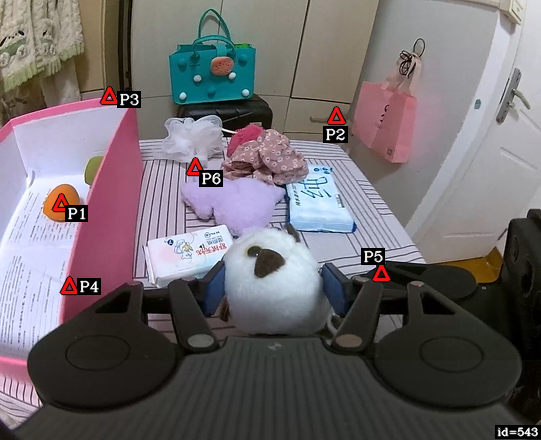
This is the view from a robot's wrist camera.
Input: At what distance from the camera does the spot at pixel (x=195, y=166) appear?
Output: 33.0 cm
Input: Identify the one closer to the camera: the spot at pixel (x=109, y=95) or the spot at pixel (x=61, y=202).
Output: the spot at pixel (x=61, y=202)
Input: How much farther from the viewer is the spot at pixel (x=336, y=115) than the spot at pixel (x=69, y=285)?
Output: 113.6 cm
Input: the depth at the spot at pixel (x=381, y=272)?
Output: 18.1 cm
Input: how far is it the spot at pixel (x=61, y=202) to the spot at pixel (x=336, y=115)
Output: 125.2 cm
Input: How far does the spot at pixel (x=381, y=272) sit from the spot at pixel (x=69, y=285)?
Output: 20.3 cm
